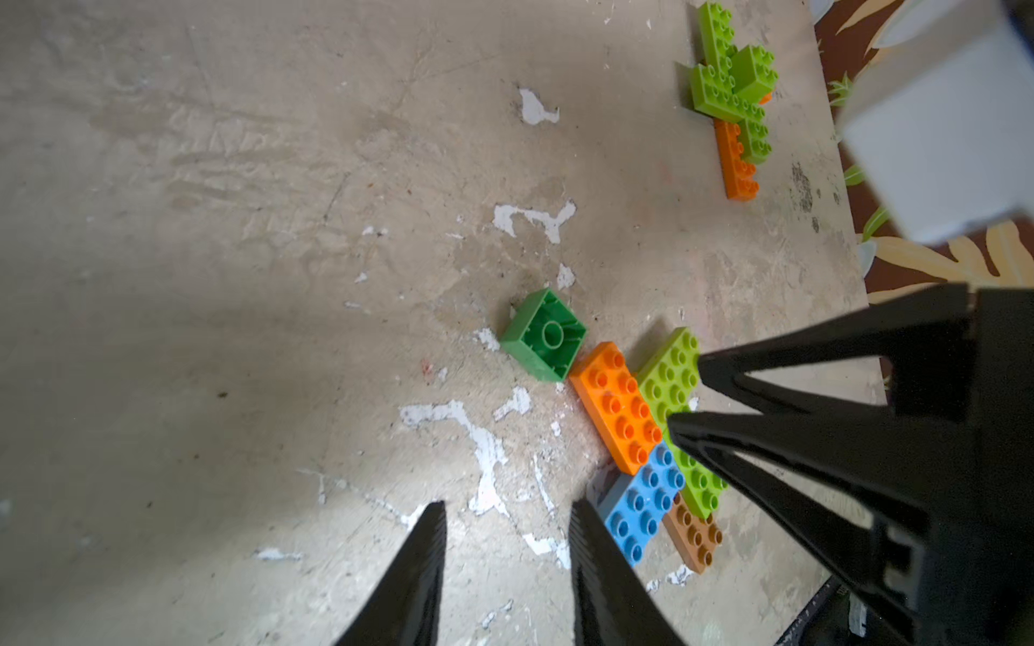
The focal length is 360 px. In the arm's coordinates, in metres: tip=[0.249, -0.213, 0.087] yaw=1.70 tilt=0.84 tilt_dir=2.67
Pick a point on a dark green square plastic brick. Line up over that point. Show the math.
Dark green square plastic brick: at (545, 335)
Where the gripper would land: (420, 472)
Gap right in the image ≈ 0.057 m
Gap up in the image ≈ 0.059 m
Image right, in the arm's axes = (cos(yaw), sin(yaw)) = (cos(1.70), sin(1.70)) = (-0.129, 0.992)
Image up, in the arm's axes = (-sin(yaw), cos(yaw)) = (-0.992, -0.129)
Move = gap right × image right + gap up × image up = 0.057 × (-0.129, 0.992) + 0.059 × (-0.992, -0.129) = (-0.066, 0.049) m
Target = tip + move = (0.249, -0.213) + (-0.066, 0.049) = (0.183, -0.164) m
Length of the move = √((-0.066)² + 0.049²) = 0.082 m
Lined up before the move (within 0.02 m)? 0.082 ≥ 0.02, so no
